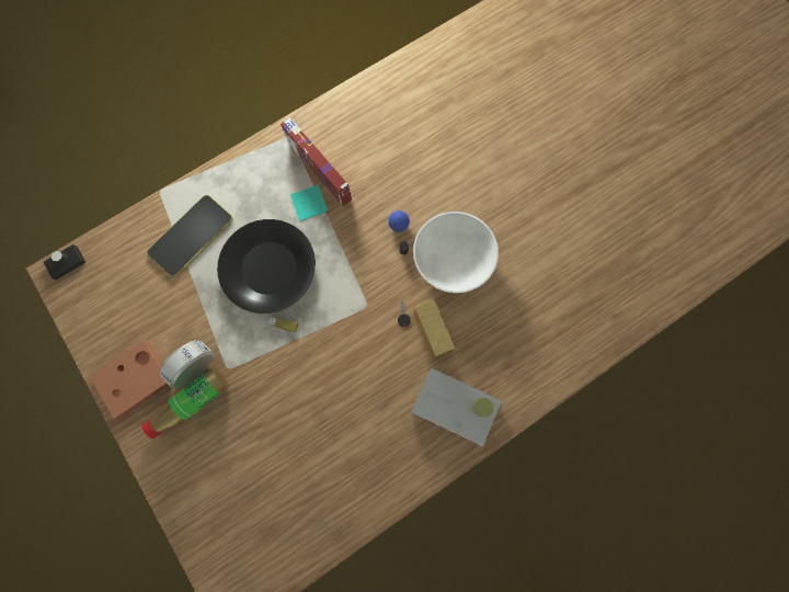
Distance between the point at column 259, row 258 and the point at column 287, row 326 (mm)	143
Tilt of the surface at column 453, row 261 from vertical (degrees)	90
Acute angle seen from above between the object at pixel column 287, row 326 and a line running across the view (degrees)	15
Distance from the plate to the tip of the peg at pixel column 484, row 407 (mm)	21
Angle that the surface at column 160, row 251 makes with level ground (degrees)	0
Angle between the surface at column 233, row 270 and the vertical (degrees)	64
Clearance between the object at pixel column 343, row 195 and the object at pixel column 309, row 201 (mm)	9
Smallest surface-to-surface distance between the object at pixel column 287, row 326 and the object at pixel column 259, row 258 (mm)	15
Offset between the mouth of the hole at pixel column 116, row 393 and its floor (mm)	6
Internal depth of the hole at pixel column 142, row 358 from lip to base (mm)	9
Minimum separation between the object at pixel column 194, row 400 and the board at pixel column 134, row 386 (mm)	29
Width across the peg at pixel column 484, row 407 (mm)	31
